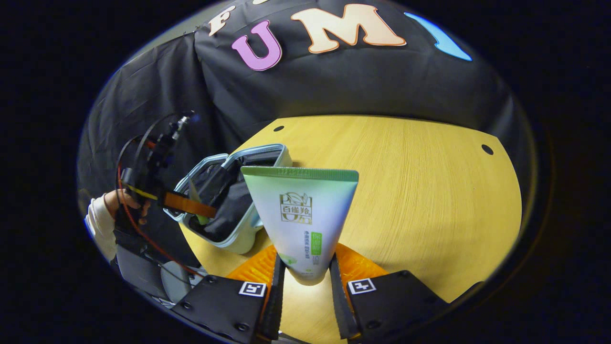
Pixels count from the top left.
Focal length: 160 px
Query: Can you tell how far pixel (342,289) is from the camera, in centimetres?
Result: roughly 6.3 centimetres
Query: Would you say pixel (217,95) sits under 200 centimetres away from the camera? Reply YES or NO.
Result: YES
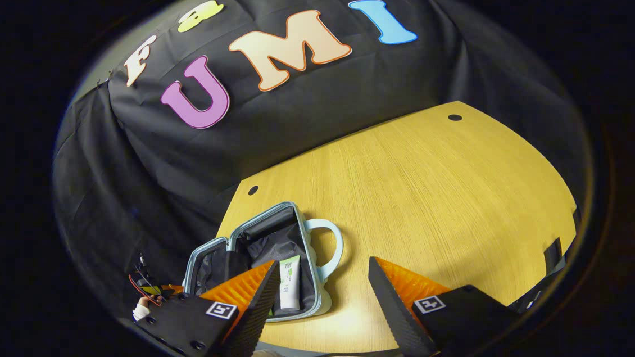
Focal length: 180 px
Query: Can you tell how far pixel (276,122) is from the camera, in centimetres?
Result: roughly 64.6 centimetres
Query: Would you say pixel (393,153) sits under 100 centimetres away from the camera? Reply YES or NO.
Result: YES
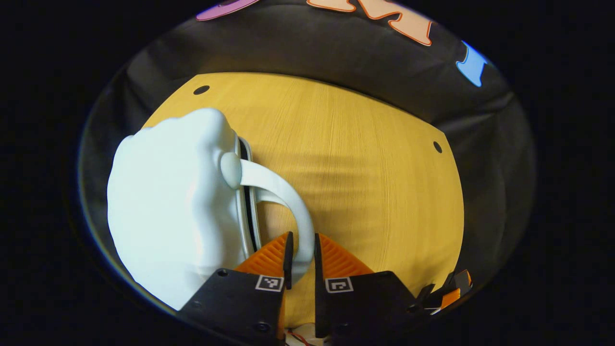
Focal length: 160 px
Query: Can you tell how far pixel (231,90) is from the camera, in centimetres?
Result: roughly 34.8 centimetres
Query: Would you say pixel (364,236) sits under 34 centimetres away from the camera? Reply YES or NO.
Result: YES
